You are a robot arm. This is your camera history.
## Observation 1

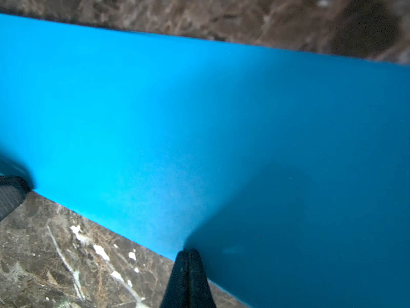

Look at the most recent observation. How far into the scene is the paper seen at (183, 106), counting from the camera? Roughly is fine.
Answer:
8 centimetres
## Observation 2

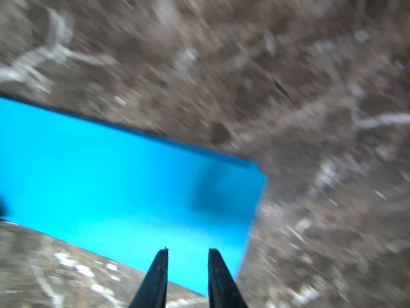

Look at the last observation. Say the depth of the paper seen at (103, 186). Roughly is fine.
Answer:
14 centimetres
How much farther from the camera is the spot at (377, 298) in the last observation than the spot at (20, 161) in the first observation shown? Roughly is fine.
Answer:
4 centimetres
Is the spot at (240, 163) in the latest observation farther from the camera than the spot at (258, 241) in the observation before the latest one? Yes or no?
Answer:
yes
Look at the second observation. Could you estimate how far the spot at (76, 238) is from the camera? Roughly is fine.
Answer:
14 centimetres
